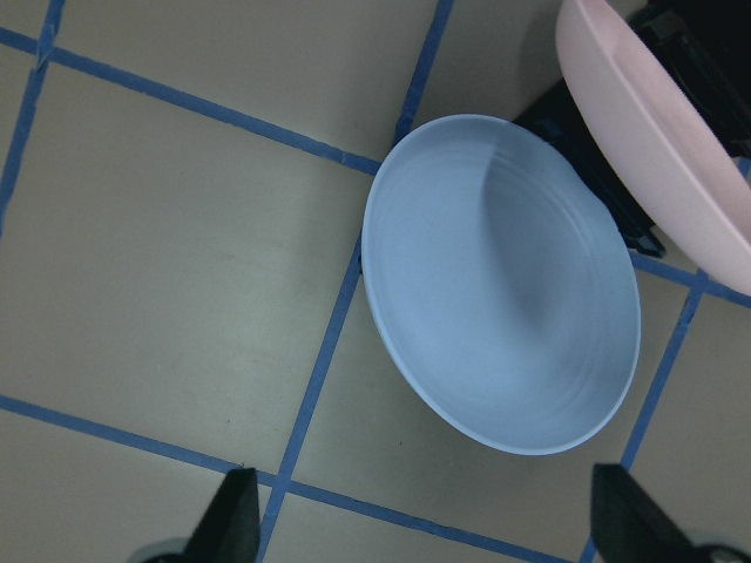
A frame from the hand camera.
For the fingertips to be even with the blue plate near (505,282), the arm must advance 8 inches.
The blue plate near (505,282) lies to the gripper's right.
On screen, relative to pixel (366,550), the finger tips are higher.
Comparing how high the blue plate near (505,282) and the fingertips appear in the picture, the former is higher.
